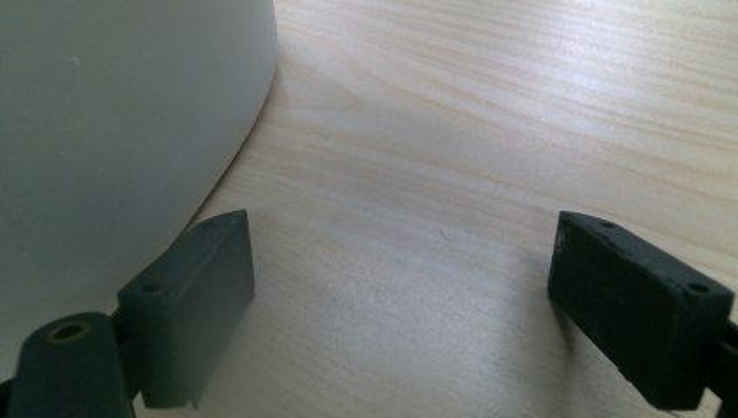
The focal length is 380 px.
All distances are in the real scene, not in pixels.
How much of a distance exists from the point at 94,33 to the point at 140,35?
0.01m

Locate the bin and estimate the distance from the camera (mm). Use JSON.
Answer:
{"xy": [114, 122], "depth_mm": 82}

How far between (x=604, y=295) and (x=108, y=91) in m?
0.11

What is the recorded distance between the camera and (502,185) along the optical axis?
0.12 metres

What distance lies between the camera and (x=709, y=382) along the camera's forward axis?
0.06m

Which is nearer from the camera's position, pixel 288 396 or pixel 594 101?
pixel 288 396

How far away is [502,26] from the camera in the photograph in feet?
0.51

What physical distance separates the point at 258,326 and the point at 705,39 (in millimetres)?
201

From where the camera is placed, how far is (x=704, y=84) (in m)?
0.14

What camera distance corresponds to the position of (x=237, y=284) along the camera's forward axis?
0.278 ft

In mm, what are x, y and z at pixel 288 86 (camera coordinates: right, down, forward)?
(-30, -45, 139)

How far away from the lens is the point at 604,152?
4.99 inches

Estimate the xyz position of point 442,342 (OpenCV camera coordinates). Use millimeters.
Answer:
(20, 36, 103)

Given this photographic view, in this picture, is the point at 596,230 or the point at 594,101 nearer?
the point at 596,230

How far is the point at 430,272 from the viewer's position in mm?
111

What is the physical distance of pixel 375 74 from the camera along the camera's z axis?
0.14m

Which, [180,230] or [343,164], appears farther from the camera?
[343,164]

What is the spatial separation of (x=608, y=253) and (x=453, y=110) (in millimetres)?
76
